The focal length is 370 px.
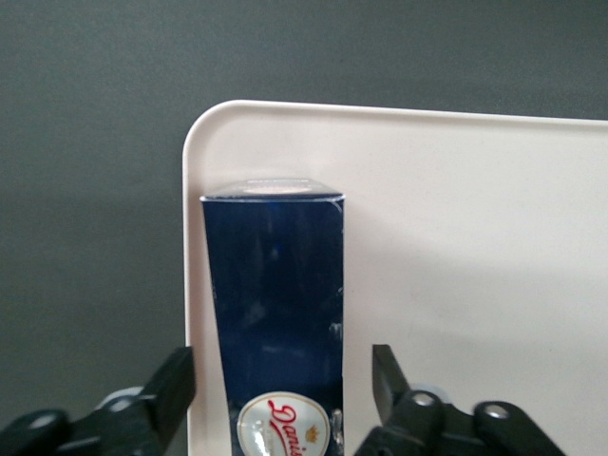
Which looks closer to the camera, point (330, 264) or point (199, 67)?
point (330, 264)

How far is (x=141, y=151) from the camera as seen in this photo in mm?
223

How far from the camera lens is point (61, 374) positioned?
24.5 cm

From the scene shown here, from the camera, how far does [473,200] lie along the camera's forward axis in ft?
0.77

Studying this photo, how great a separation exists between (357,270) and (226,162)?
10.7cm

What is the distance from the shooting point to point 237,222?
0.10 meters

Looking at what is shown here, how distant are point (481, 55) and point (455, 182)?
0.254 ft

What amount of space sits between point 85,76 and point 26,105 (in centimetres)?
3.9

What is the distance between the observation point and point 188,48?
0.21 meters

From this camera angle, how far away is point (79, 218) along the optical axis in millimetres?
228

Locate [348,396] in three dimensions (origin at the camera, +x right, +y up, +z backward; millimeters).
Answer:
(29, -115, -258)

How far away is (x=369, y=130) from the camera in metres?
0.23

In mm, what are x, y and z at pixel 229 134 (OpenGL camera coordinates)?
(-46, 59, -221)

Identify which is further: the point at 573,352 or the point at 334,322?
the point at 573,352

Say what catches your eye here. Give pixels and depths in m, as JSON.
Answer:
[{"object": "cookie box", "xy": [275, 304], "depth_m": 0.109}, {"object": "pale pink tray", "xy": [475, 237], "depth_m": 0.240}]

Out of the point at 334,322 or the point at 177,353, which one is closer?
the point at 334,322

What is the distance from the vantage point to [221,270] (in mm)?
108
